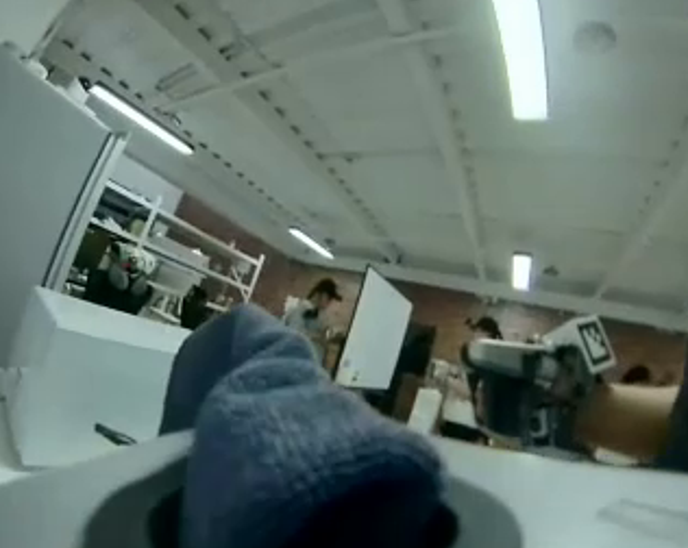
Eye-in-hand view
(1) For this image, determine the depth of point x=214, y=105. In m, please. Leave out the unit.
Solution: 2.81
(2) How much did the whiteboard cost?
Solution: I can't tell its price from the photo.
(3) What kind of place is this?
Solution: An indoor workshop or lab
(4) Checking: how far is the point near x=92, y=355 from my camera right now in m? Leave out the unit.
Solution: 0.40
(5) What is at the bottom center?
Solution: It's a bunched-up piece of blue-grey cloth.
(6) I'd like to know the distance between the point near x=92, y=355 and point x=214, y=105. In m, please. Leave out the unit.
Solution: 3.13
